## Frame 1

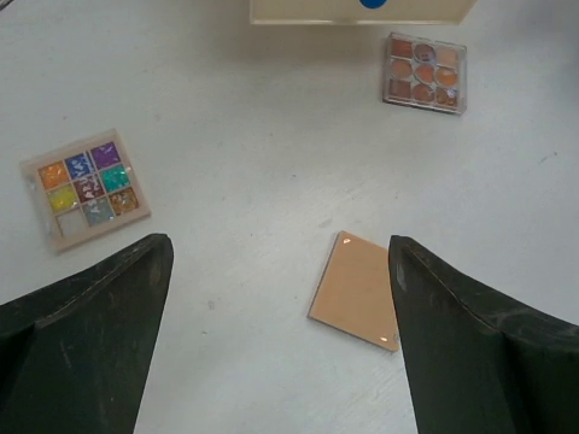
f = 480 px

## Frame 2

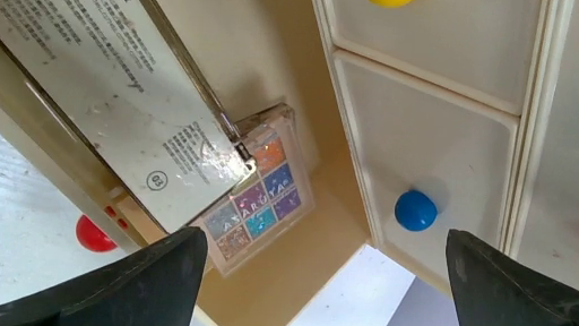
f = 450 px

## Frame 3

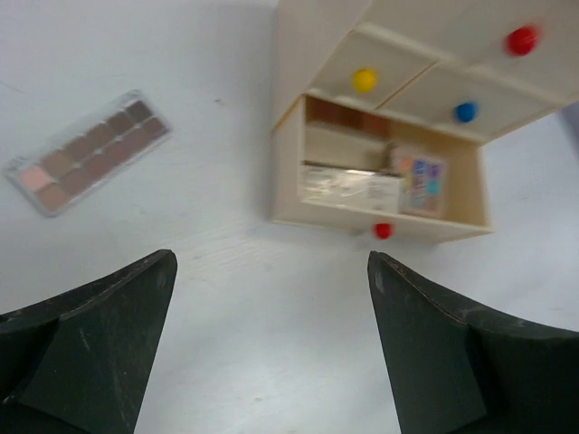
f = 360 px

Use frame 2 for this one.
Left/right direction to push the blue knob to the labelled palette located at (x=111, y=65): left.
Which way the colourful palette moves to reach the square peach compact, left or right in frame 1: right.
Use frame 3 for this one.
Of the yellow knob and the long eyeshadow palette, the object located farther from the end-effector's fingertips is the long eyeshadow palette.
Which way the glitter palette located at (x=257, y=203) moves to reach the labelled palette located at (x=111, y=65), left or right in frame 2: left.
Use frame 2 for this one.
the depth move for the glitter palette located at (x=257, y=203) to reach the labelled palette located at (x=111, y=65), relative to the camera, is closer
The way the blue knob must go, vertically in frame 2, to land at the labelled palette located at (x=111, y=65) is up.
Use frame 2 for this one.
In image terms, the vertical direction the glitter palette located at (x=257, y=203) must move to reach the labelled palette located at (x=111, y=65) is up.
